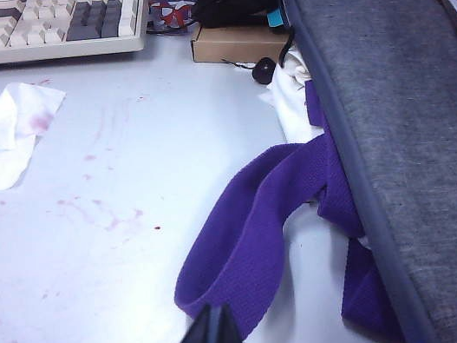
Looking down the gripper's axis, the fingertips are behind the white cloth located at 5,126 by 26.8 cm.
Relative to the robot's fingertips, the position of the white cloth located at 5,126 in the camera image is higher.
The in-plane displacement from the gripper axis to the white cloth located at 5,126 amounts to 23.0 cm to the left and 8.9 cm down.
